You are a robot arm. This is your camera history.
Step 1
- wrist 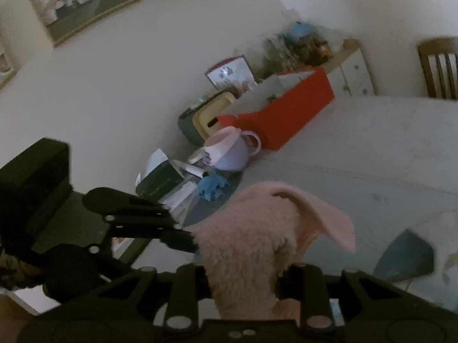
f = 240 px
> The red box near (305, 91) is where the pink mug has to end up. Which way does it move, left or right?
right
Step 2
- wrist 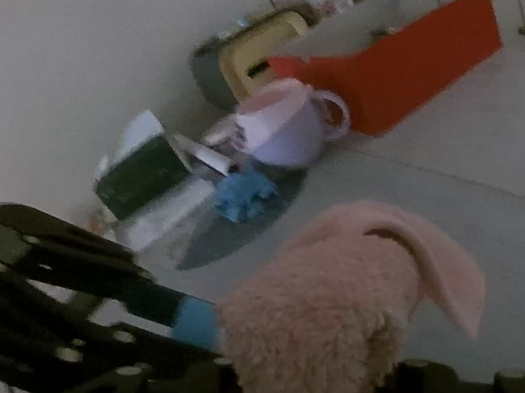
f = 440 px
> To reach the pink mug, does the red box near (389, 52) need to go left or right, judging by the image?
left
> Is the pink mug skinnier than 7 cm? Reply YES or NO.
NO
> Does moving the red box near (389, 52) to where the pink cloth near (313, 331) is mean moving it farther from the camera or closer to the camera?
closer
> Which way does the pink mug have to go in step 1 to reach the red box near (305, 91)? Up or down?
up
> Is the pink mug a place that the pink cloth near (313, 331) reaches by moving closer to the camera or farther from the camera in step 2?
farther
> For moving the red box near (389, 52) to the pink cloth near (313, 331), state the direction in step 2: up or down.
down
